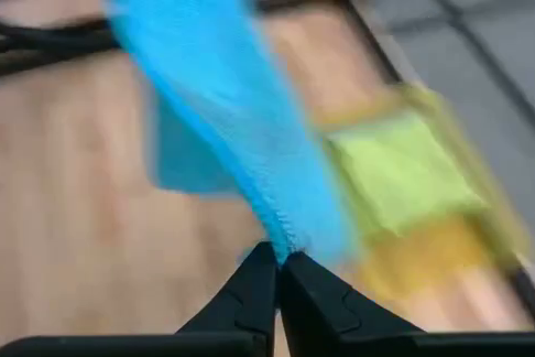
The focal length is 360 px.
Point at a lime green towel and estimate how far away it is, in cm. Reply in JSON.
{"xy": [397, 169], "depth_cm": 45.5}
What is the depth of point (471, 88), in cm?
164.1
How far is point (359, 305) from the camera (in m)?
0.067
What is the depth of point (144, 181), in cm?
51.0
